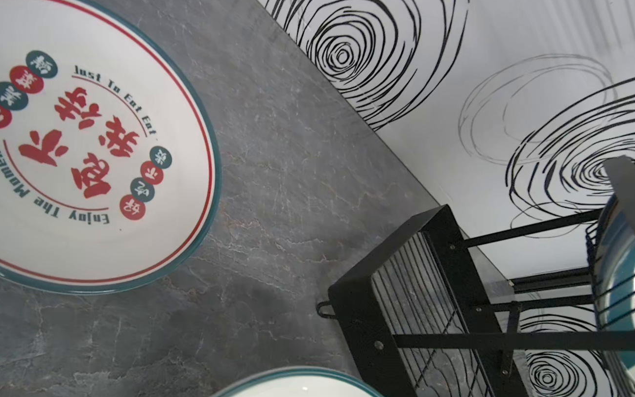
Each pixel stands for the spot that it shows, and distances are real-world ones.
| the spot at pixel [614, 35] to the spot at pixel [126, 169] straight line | 612 millimeters |
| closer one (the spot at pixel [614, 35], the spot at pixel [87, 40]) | the spot at pixel [87, 40] |
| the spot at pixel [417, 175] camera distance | 717 millimeters |
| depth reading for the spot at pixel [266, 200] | 338 millimeters |
